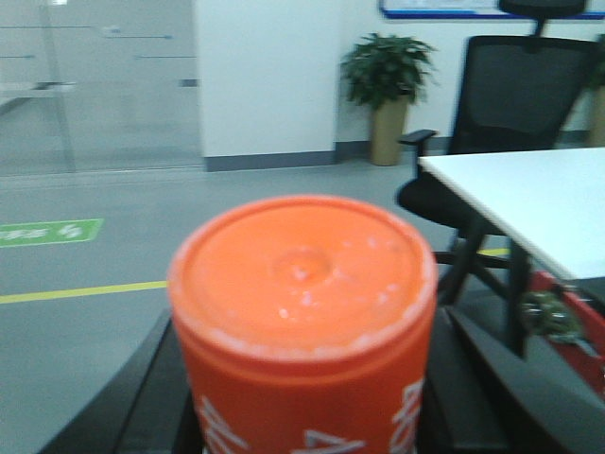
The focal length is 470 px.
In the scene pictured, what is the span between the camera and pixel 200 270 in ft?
0.271

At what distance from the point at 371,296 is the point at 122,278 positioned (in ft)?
7.034

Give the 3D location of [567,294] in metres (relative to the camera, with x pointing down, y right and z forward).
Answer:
(0.115, 0.365, 0.648)

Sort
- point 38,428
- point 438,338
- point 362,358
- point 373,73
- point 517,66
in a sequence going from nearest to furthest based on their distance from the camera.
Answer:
1. point 362,358
2. point 438,338
3. point 38,428
4. point 517,66
5. point 373,73

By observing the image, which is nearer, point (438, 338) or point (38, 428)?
point (438, 338)

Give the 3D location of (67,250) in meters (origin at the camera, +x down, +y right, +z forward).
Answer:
(0.191, -1.147, 2.308)

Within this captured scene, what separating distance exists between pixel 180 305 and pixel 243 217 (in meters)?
0.024

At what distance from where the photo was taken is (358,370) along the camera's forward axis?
0.068m

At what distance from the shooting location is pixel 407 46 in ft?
10.639

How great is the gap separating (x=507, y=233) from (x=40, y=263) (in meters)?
2.047

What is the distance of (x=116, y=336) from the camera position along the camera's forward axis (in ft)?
5.487

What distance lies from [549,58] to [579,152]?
1.331 ft

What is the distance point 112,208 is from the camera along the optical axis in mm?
2837

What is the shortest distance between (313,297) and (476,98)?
2049 mm

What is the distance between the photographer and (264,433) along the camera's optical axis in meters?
0.073

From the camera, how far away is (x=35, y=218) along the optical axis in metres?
2.690

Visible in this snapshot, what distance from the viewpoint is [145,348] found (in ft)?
0.306

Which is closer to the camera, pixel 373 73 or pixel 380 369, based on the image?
pixel 380 369

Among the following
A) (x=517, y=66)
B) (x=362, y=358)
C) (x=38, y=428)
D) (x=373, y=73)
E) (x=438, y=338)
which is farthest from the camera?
(x=373, y=73)

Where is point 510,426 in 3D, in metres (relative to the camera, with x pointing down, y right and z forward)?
(0.034, 0.033, 0.074)

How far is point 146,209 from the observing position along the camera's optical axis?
9.264 ft

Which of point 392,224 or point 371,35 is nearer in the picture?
point 392,224
